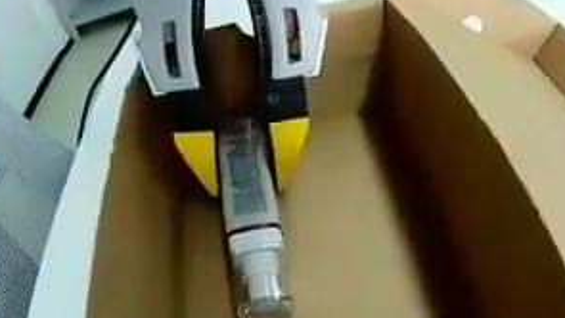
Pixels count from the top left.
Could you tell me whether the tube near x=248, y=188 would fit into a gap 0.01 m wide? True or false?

false

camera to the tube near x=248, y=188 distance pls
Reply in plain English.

The tube near x=248, y=188 is at a depth of 21.0 cm.

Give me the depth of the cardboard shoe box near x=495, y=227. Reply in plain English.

In this image, the depth of the cardboard shoe box near x=495, y=227 is roughly 14.1 cm.

